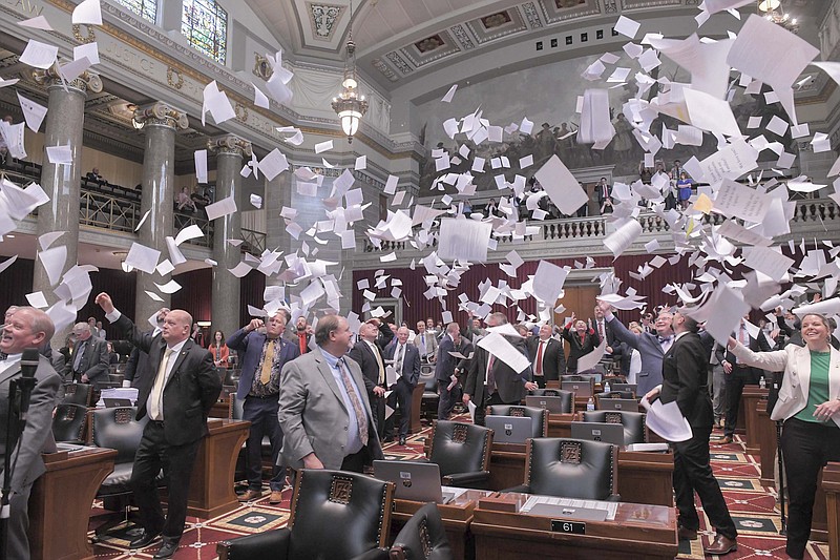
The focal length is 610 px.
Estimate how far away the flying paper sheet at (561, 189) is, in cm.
272.7
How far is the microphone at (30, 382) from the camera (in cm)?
210.4
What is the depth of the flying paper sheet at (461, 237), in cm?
321.5
